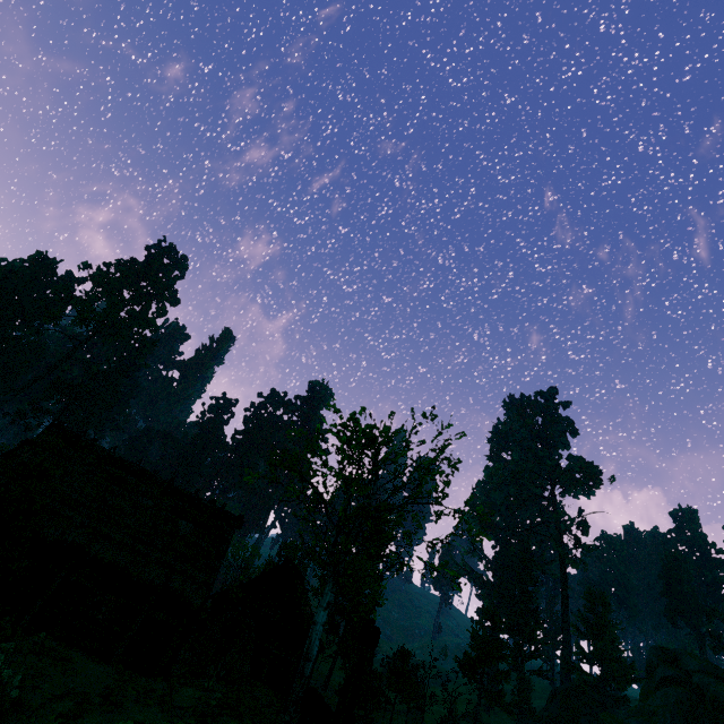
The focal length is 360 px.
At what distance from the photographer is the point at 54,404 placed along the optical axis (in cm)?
6328

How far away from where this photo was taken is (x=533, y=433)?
79875mm

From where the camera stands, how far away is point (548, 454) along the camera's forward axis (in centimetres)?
7406

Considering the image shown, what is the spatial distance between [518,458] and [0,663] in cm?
7938

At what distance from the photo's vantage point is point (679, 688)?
2941 centimetres

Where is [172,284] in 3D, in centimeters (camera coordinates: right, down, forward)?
(-4050, -1656, 7738)

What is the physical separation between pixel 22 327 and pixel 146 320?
20595 mm

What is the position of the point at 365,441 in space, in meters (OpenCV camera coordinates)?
(0.23, 4.55, 20.67)

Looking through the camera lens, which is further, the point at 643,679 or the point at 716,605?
the point at 716,605

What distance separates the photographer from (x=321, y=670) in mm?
58969

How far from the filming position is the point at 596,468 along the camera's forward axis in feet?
222

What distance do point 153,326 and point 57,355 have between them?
21617 mm

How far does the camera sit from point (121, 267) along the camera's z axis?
225ft

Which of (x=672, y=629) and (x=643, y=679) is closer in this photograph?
(x=643, y=679)

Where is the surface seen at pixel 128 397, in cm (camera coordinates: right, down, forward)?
(-4763, 727, 7381)

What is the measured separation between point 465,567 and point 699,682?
4964 cm

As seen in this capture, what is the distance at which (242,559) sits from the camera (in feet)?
207

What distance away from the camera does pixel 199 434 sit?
3029 inches

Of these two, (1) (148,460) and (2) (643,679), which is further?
(1) (148,460)

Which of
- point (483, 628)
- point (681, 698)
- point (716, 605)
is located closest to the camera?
point (681, 698)

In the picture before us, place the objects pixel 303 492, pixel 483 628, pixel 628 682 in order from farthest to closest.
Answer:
pixel 628 682, pixel 483 628, pixel 303 492

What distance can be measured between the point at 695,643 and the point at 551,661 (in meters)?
32.1

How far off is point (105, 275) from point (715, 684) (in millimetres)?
95909
